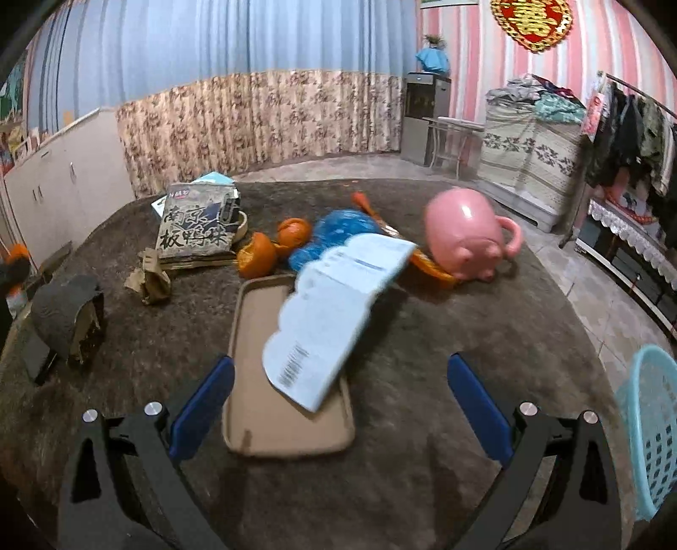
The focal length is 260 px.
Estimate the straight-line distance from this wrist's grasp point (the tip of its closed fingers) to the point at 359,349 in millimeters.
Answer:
50

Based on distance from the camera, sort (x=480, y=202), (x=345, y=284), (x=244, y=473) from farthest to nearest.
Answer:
(x=480, y=202), (x=345, y=284), (x=244, y=473)

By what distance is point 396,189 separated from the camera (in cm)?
36.4

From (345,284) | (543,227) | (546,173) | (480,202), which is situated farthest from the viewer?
(543,227)

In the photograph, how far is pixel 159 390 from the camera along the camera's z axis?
140 mm

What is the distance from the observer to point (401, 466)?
0.11 metres

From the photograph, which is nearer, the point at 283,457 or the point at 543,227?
the point at 283,457

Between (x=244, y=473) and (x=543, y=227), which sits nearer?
(x=244, y=473)

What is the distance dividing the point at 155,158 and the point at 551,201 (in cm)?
306.5

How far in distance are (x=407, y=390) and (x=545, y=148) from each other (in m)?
1.93

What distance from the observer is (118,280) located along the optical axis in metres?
0.23

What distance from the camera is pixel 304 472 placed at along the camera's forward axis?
111 mm

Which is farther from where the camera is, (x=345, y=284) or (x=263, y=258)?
(x=263, y=258)

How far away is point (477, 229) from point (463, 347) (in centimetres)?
10.3

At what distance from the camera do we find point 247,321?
0.635ft

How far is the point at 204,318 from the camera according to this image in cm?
19.6

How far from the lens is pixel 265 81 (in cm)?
172.2

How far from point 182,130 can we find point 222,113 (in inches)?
14.52

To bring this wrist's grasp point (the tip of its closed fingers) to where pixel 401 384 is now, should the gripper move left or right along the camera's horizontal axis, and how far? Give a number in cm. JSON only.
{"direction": "right", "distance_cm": 3.8}

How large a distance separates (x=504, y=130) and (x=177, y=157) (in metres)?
2.59

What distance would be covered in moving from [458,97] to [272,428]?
9.673ft

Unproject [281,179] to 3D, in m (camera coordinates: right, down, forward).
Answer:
(-0.480, -0.809, 2.003)

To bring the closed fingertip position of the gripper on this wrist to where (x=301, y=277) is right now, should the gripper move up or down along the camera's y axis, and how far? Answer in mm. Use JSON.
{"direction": "up", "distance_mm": 36}

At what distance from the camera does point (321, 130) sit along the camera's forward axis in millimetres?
2287

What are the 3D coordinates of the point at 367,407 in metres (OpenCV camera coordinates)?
(0.017, 0.078, 0.143)

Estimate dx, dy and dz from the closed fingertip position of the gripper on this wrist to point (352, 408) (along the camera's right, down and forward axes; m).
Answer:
(0.006, 0.042, 0.013)

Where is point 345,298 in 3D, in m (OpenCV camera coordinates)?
(0.003, 0.013, 0.159)
